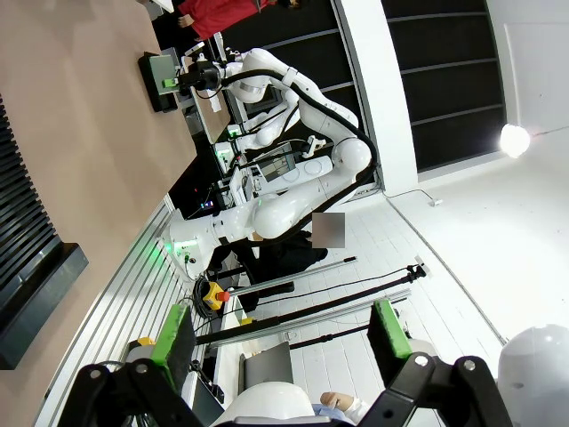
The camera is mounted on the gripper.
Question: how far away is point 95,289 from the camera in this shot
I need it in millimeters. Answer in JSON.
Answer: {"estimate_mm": 392}

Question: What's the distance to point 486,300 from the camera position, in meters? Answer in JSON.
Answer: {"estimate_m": 2.780}

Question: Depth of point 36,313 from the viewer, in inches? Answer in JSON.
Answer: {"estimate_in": 9.0}

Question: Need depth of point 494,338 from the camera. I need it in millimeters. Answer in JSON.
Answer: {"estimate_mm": 2383}

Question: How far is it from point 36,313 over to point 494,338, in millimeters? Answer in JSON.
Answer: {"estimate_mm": 3233}

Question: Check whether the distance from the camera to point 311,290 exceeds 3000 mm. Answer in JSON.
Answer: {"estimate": true}

